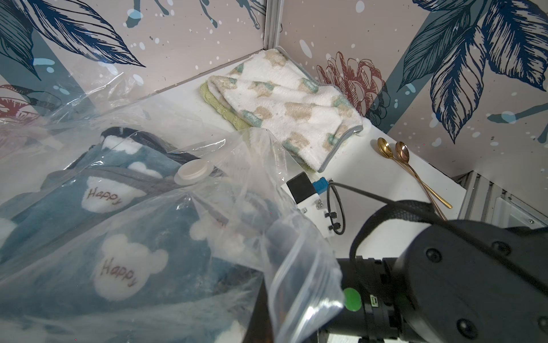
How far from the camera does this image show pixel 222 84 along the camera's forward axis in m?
0.44

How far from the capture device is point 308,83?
19.76 inches

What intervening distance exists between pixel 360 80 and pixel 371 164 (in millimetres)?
266

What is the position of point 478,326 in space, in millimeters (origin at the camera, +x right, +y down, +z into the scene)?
(82, 59, 76)

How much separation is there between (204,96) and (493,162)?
0.72 metres

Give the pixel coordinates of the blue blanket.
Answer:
[142,225]

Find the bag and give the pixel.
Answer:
(266, 149)

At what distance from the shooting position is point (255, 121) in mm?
414

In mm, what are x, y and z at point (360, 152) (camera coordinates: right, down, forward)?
(221, -35, 483)

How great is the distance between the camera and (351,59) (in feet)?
1.86

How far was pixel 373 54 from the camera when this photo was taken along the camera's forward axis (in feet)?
1.72

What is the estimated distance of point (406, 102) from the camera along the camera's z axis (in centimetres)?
52.6

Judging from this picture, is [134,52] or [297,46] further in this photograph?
[297,46]

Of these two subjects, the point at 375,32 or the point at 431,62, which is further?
the point at 375,32

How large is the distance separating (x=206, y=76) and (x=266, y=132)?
0.31m

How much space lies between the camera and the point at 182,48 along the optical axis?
525 mm

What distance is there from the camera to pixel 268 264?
94 millimetres

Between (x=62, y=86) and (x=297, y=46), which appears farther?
(x=297, y=46)

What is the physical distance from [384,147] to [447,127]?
0.17 m
